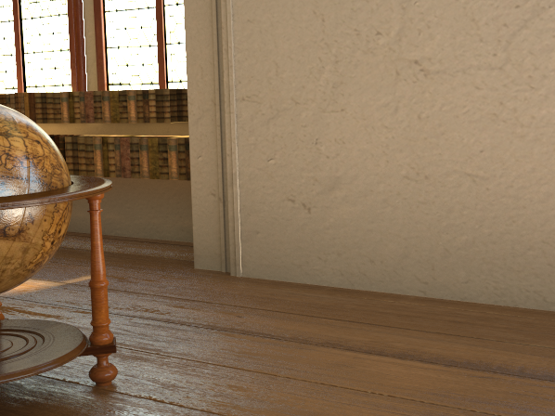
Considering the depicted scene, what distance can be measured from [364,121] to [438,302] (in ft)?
4.28

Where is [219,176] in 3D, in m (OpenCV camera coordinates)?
(-0.45, -0.24, 6.37)

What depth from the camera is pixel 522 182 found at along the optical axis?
5016mm

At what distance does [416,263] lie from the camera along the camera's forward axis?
18.0 feet

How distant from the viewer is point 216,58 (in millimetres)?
6240

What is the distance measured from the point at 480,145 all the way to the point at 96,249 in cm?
251

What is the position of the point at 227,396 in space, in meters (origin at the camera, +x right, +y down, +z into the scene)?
(-0.23, 0.87, 3.86)

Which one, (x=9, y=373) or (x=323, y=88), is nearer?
(x=9, y=373)

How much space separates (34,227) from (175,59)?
426 cm

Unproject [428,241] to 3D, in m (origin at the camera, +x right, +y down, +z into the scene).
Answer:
(1.00, 0.22, 5.42)

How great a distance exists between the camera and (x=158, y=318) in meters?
5.22

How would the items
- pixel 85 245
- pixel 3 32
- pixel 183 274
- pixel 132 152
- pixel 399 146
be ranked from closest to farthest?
pixel 399 146 < pixel 183 274 < pixel 132 152 < pixel 85 245 < pixel 3 32

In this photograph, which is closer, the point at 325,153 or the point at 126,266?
the point at 325,153

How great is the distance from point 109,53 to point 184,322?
3829 millimetres

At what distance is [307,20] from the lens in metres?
5.68

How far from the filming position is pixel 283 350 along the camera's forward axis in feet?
14.7

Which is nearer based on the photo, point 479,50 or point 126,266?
point 479,50

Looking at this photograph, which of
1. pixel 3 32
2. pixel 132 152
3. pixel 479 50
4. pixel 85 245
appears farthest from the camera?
pixel 3 32

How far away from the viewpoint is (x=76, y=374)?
4233 millimetres

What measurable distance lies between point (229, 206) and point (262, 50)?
3.95 ft

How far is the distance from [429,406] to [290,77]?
2902 millimetres

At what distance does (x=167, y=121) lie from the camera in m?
6.94

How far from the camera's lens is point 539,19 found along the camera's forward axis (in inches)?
190
